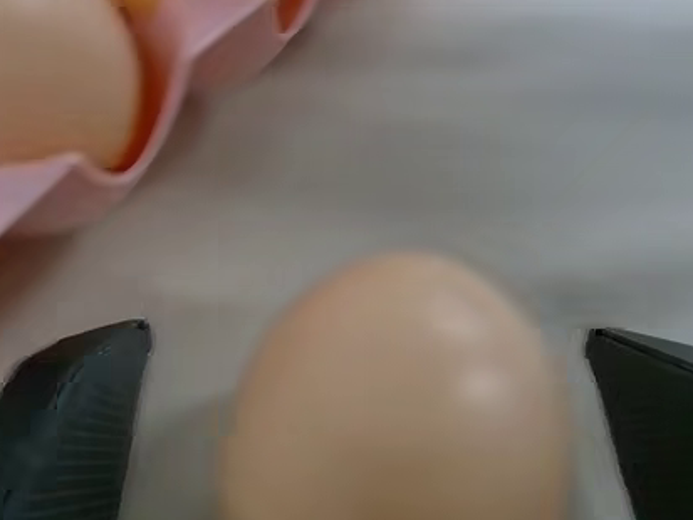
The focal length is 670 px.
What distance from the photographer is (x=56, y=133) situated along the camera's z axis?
0.098 meters

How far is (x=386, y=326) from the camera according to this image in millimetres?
81

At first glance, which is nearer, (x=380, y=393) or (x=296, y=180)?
(x=380, y=393)

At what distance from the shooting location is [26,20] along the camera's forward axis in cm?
9.2

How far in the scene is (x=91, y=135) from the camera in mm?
102

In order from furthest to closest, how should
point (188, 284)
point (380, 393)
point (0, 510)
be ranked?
point (188, 284) > point (380, 393) > point (0, 510)

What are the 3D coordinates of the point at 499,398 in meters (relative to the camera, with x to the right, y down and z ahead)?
(0.018, 0.017, 0.080)

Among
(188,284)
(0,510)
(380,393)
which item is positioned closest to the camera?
(0,510)

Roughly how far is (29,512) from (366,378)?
38 millimetres

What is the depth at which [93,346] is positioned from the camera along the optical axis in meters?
0.078

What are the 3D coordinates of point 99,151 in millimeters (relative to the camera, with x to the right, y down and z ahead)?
(-39, -17, 104)

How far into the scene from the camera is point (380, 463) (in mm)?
72

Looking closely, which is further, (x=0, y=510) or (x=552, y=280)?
(x=552, y=280)

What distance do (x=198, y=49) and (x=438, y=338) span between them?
65 mm

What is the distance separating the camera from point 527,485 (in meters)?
0.078

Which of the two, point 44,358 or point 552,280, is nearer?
point 44,358

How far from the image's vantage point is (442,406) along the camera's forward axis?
0.075 metres

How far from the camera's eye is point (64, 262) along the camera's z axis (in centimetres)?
11.5

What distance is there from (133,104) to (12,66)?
21 millimetres

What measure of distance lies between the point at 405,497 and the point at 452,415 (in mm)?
11

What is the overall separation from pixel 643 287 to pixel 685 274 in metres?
0.010

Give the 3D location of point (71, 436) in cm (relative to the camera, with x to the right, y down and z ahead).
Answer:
(-3.0, 1.9, 6.9)
